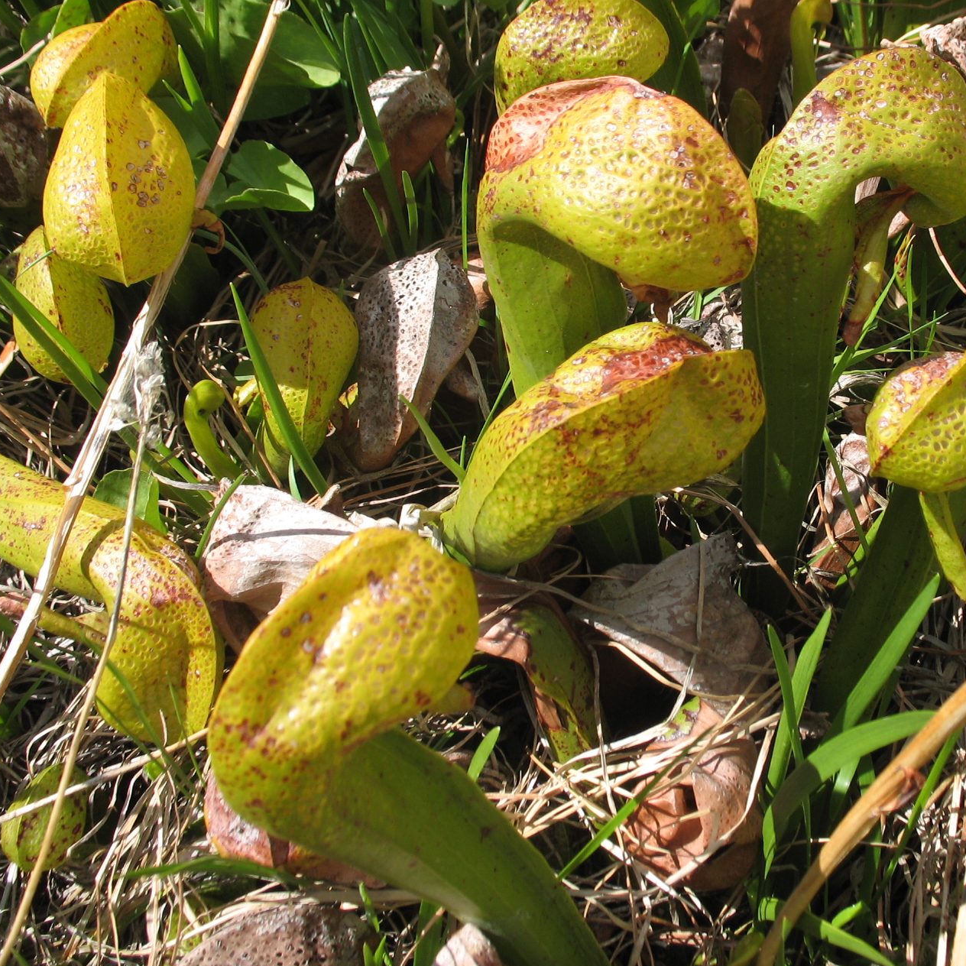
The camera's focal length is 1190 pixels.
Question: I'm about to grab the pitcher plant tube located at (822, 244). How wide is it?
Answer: The real-world width of the pitcher plant tube located at (822, 244) is close to 5.0cm.

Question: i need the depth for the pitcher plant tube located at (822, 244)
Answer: The camera is separated from the pitcher plant tube located at (822, 244) by 32.2cm.

